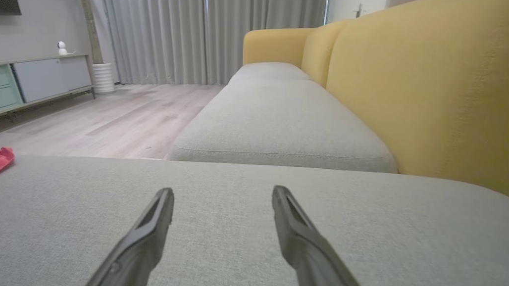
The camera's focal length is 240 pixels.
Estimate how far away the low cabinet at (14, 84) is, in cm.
184.2
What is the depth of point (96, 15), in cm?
329.9
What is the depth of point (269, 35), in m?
2.500
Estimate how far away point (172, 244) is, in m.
0.243
